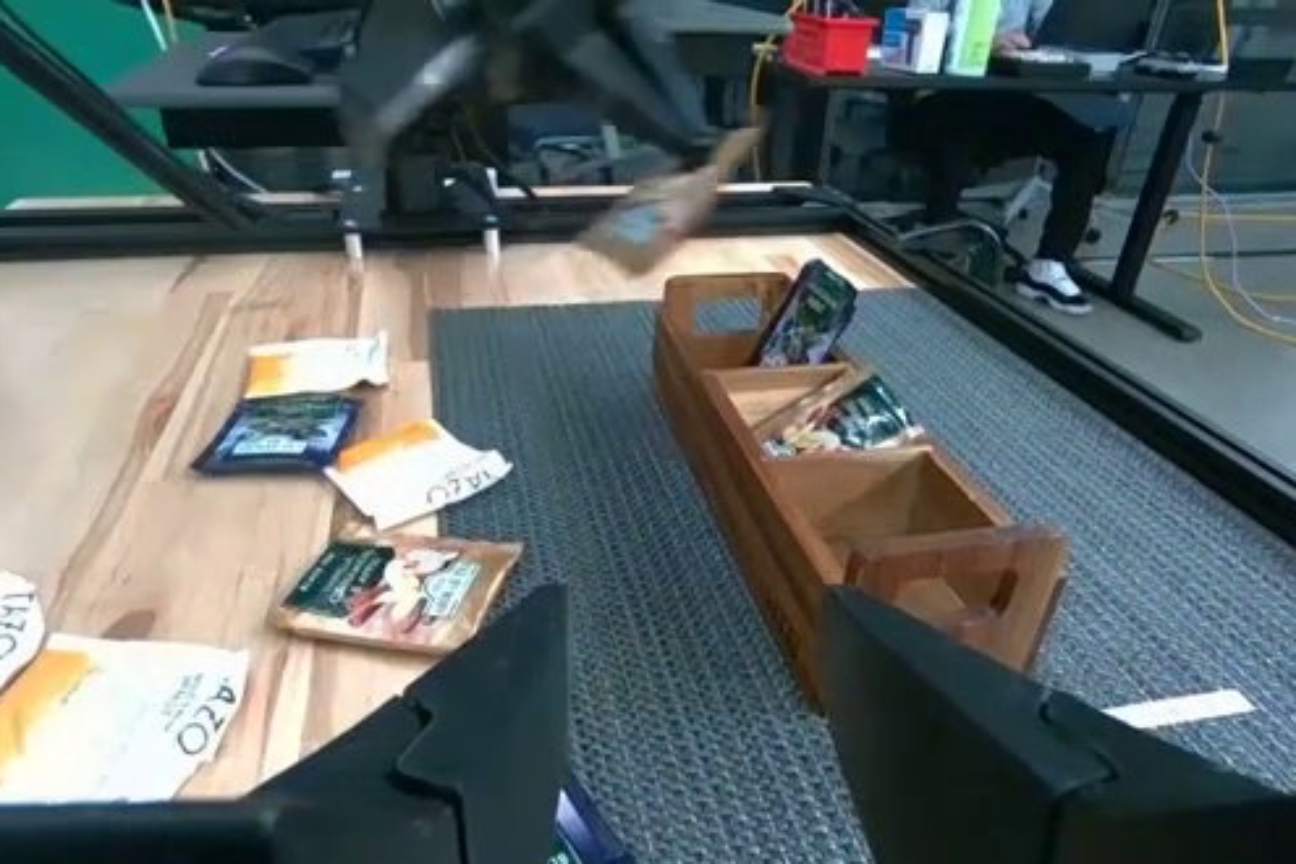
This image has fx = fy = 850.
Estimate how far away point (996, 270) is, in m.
3.069
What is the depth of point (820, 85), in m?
2.210
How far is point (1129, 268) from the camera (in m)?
2.991
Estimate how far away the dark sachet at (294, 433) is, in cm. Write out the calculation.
True size ≈ 6.4 cm
Edges: (218, 433), (349, 433)
Size in the image = 349 - 218 = 131 px
Depth = focal length · true size / size in the image = 850 · 6.4 / 131 = 41.5 cm
